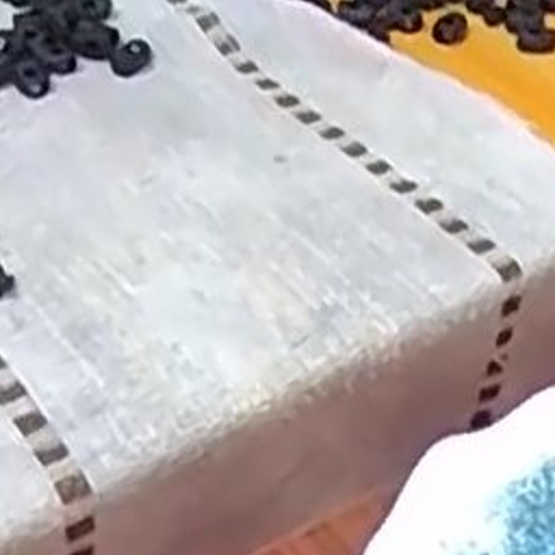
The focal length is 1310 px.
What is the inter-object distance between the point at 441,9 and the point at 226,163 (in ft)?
0.567

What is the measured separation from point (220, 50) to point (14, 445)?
0.839 ft

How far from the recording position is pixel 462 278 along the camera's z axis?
0.547 m

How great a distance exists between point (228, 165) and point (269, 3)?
14.0 cm

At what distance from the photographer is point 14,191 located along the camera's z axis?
1.939 feet

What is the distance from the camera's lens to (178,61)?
65.9 centimetres

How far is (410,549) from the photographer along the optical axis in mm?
389

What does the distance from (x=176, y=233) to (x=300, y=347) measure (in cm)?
8.6

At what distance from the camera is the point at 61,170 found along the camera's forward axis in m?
0.603

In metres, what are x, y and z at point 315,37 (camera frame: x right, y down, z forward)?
(0.019, -0.123, 0.666)

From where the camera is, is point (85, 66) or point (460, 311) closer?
point (460, 311)

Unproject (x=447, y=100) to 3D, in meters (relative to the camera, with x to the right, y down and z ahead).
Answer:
(0.083, -0.086, 0.631)

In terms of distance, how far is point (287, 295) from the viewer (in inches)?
21.01

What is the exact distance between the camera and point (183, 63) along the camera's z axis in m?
0.657

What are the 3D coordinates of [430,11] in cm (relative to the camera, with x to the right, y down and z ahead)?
(8.2, -14.4, 69.8)

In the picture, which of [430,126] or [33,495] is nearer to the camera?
[33,495]

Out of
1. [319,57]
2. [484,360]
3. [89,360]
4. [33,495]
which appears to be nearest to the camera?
[33,495]

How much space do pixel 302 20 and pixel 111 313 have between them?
221 mm

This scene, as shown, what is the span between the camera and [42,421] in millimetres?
487

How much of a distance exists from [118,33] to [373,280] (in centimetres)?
21.7

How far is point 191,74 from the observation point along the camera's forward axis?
0.649 meters

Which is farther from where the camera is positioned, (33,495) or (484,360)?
(484,360)

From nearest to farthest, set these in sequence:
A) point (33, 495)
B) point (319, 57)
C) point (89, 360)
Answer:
point (33, 495) → point (89, 360) → point (319, 57)
